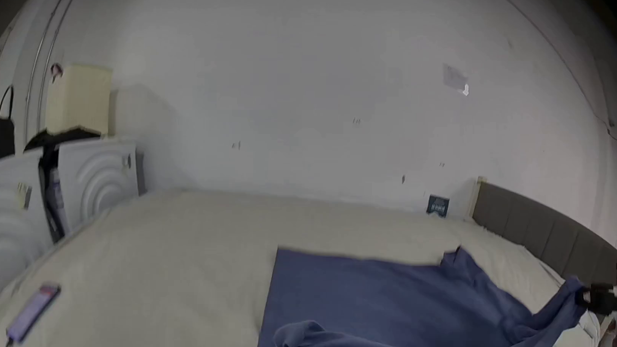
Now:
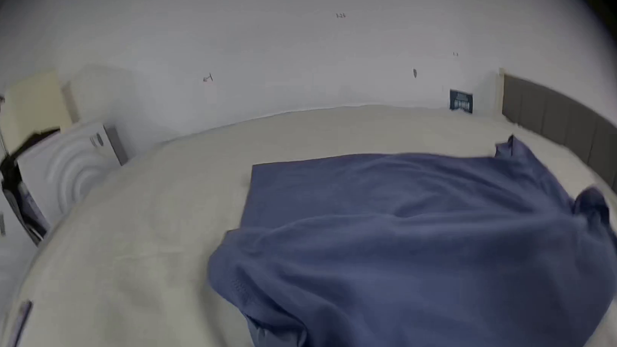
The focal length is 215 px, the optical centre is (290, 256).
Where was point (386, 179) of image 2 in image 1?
[357, 275]
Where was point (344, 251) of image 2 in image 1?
[329, 311]
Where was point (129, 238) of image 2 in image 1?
[190, 275]
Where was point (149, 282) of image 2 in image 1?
[216, 307]
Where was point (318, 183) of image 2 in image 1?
[317, 271]
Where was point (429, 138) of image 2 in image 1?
[396, 241]
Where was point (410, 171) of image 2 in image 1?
[372, 270]
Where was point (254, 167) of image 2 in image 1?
[279, 248]
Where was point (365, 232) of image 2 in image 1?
[340, 303]
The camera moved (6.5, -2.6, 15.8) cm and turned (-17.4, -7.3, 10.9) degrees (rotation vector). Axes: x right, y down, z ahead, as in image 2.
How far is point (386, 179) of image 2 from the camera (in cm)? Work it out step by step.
Same point in image 1: (357, 275)
Lens distortion: too large to triangulate
Depth: about 21.9 cm
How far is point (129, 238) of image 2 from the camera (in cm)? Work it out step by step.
Same point in image 1: (190, 275)
Lens distortion: too large to triangulate
Depth: about 21.8 cm
